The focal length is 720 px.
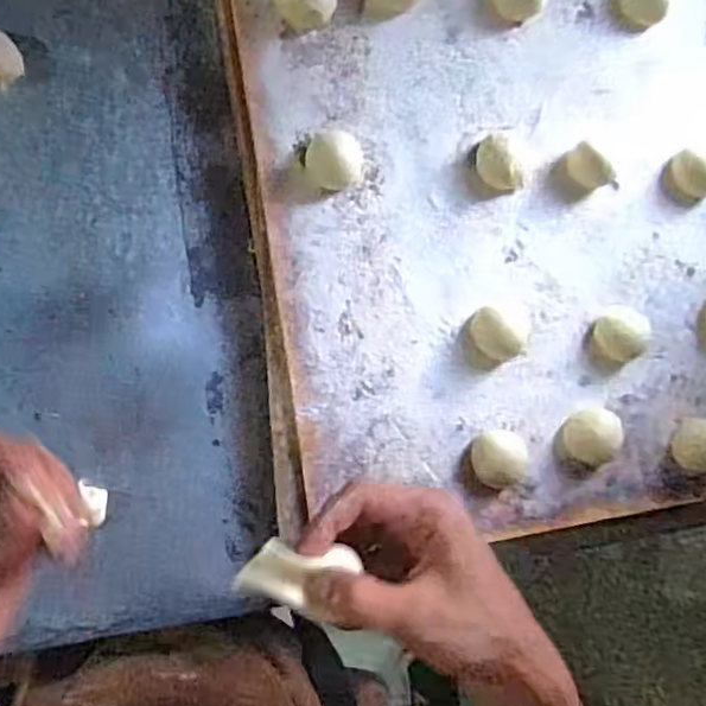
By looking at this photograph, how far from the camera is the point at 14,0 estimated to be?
1.432ft

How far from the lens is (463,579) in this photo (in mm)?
353

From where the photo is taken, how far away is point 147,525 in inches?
17.77

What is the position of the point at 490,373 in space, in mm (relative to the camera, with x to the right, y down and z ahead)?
(87, 13, 486)

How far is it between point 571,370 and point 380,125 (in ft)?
0.679

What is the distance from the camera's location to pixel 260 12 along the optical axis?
1.474 feet

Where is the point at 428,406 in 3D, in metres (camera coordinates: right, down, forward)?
(0.047, 0.034, 0.475)

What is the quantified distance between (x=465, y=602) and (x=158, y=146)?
32.5 cm

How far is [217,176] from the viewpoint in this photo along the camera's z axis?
0.466 m

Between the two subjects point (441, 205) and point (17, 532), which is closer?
point (17, 532)

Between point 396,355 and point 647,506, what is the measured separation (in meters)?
0.211

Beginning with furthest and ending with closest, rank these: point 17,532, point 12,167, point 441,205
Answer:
point 441,205 > point 12,167 > point 17,532

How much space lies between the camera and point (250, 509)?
1.533 ft

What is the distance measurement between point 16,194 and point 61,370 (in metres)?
0.116

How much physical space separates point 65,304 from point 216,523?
0.171 m

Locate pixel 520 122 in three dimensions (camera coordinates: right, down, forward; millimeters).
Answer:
(110, -156, 502)

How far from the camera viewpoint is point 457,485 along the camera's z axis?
48.1cm

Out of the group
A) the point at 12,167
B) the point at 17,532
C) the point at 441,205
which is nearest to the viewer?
the point at 17,532

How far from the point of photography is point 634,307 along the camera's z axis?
1.707ft

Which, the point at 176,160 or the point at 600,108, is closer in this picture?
the point at 176,160

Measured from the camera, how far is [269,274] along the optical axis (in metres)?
0.456

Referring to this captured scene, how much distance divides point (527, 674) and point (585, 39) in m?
0.410
